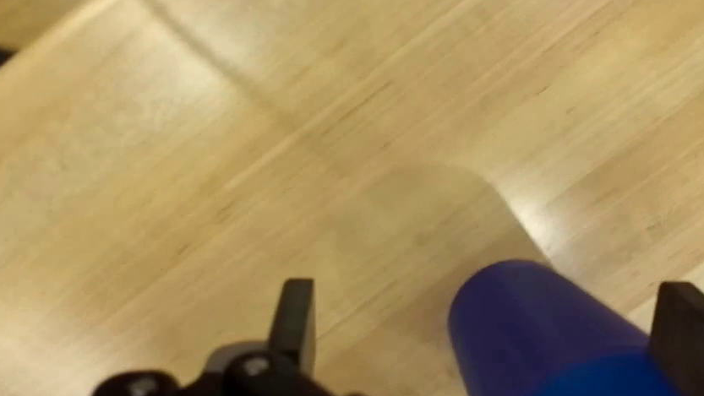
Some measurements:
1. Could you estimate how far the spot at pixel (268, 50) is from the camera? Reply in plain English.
It's roughly 26 cm from the lens.
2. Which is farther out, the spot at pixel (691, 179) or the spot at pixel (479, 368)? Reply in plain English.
The spot at pixel (691, 179) is deeper.
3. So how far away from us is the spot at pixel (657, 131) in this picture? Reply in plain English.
The camera is 28 cm from the spot at pixel (657, 131).
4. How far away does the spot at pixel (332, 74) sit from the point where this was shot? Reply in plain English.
It's roughly 26 cm from the lens.
